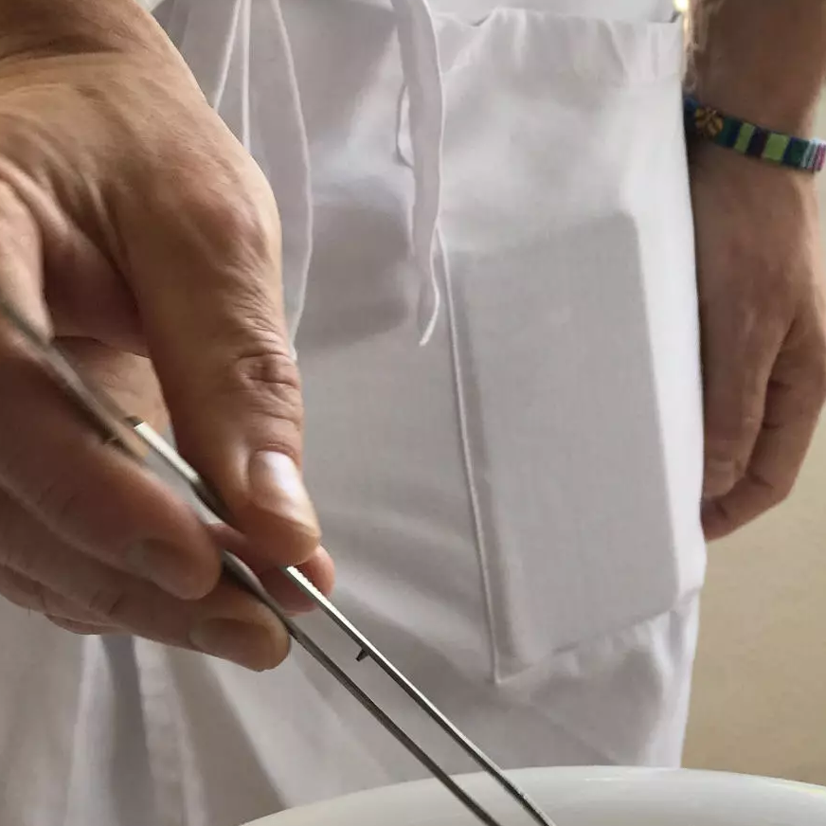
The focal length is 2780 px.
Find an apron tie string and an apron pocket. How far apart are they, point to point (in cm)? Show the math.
Apron tie string: at (262, 62), depth ≈ 80.2 cm
Apron pocket: at (575, 323), depth ≈ 86.8 cm
Gap in the image plane ≈ 11.3 cm
Depth gap = 86.8 - 80.2 = 6.6 cm
Straight-line distance = √(gap in the image plane² + depth gap²) = √(11.3² + 6.6²) = 13.1 cm
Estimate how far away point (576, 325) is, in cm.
86.8
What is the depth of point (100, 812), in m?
0.875
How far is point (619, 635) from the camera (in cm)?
90.7
